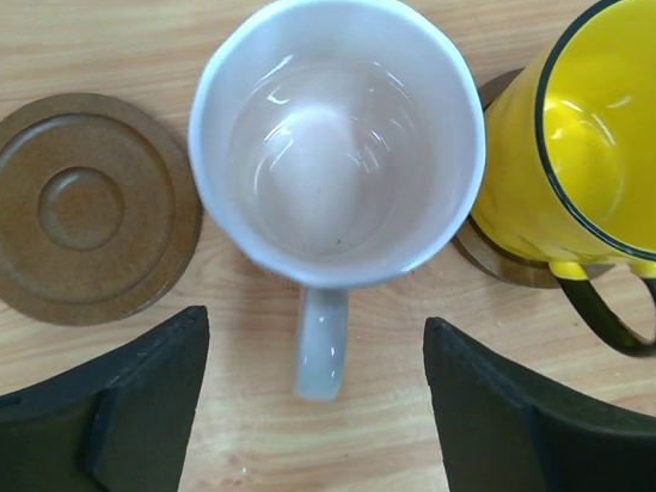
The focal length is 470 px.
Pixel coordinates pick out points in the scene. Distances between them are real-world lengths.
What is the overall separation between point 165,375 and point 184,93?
0.17 meters

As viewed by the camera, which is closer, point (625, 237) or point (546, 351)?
point (625, 237)

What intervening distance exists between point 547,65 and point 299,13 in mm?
77

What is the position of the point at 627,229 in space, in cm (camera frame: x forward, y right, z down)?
(20.4, 13.0, -0.7)

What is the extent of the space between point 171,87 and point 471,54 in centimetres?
15.2

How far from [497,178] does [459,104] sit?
4.9 centimetres

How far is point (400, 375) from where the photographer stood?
229 mm

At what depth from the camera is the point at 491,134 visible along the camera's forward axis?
184 mm

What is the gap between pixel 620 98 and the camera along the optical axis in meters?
0.20

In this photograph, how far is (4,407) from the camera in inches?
2.63

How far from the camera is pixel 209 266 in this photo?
0.745 ft

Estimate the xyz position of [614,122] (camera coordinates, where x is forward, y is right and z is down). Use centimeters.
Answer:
(21.5, 13.0, -5.6)

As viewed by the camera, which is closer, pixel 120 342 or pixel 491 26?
pixel 120 342

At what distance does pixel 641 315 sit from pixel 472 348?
17.9 cm

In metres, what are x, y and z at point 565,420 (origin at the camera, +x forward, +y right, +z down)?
(0.068, 0.035, 0.026)

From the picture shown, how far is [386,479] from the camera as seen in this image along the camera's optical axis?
0.23 m

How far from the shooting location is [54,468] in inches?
2.46

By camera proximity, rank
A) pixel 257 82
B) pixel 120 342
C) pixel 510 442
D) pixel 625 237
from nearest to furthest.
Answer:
1. pixel 510 442
2. pixel 257 82
3. pixel 625 237
4. pixel 120 342

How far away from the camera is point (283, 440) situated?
224 millimetres

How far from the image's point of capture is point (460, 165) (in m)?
0.14

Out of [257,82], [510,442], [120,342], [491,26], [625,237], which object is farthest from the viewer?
[491,26]

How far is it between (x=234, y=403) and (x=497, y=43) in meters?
0.23
